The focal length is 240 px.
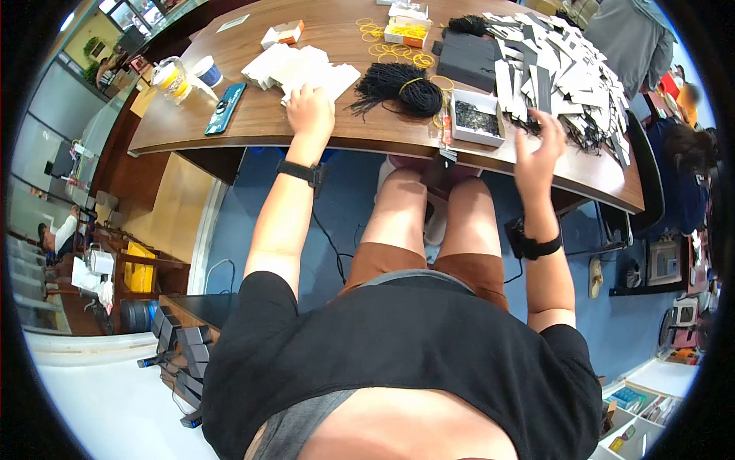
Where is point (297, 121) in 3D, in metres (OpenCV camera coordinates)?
(-0.116, -0.168, 0.356)

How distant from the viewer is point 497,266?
1.532ft

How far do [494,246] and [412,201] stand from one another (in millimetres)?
216

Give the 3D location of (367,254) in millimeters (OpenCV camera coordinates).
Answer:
(1, 70, 519)

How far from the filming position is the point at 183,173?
130.7 cm

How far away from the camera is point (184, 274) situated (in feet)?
3.749

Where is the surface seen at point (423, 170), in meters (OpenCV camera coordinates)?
(0.130, -0.120, 0.527)

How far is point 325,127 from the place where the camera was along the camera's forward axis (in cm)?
36.8

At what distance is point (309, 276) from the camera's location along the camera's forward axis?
1.127 metres

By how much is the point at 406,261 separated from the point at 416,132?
26.4cm

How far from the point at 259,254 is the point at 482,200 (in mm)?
470

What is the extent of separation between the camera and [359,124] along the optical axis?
413 millimetres

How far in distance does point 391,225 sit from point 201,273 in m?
1.252

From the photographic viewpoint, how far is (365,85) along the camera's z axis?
417mm

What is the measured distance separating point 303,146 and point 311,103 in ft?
0.245

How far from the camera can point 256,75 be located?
444 mm

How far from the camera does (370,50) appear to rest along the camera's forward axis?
462mm

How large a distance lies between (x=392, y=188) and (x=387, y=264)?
0.563ft
